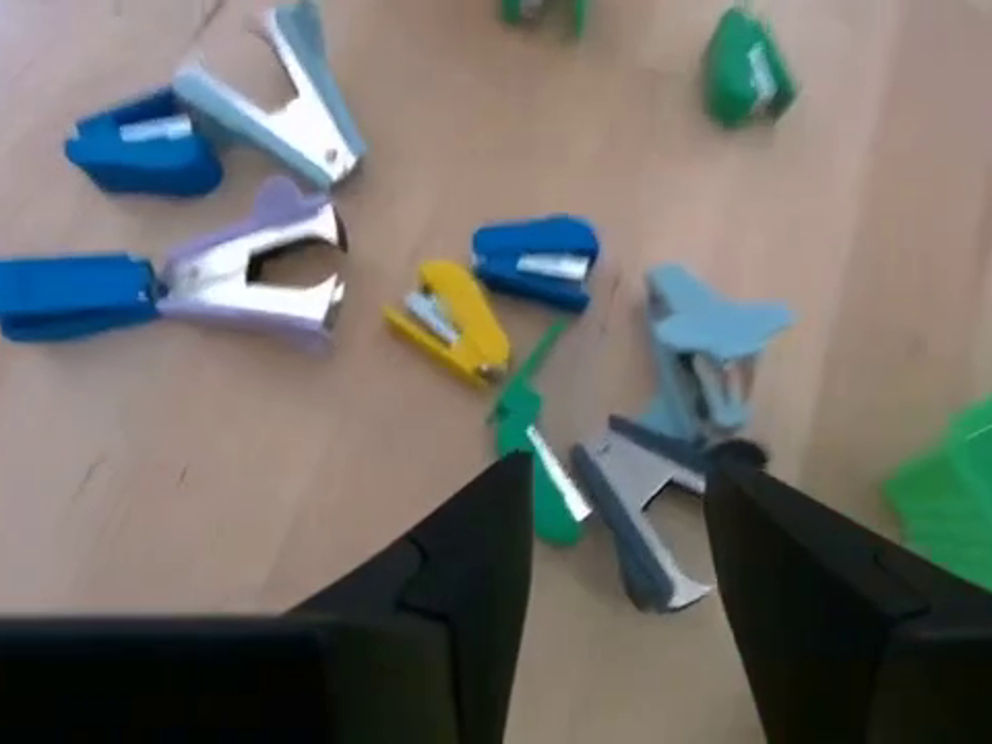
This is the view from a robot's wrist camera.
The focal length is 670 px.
in the frame, does the grey remover at (x=629, y=476) sit left or right of the yellow stapler at (x=449, y=327)?
right
Seen in this image, does the gripper lie left or right of the blue stapler at (x=536, y=261)?
right
Hey, if I want the gripper to keep clear of the blue stapler at (x=536, y=261), should it head down or up in the picture?
down
